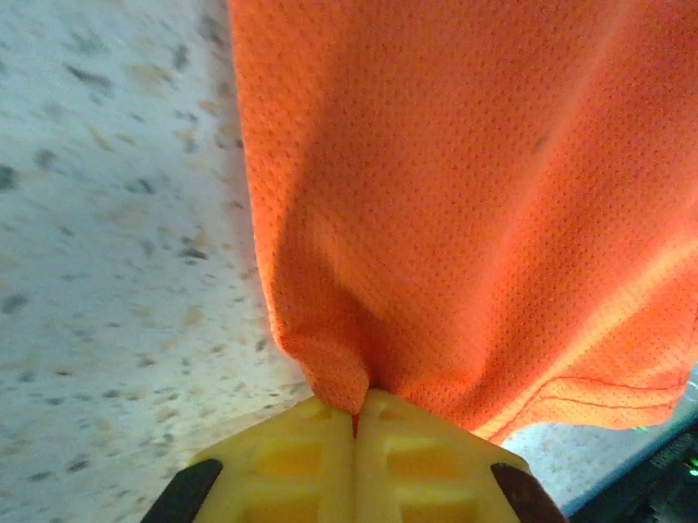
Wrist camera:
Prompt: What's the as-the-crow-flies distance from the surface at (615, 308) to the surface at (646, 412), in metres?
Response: 0.049

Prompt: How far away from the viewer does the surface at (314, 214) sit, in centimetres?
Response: 6.8

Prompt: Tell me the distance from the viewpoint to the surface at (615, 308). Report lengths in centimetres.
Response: 11.6

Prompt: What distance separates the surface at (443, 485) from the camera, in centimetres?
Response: 5.8

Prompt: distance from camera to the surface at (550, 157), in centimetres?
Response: 8.6

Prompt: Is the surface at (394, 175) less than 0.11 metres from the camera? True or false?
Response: True

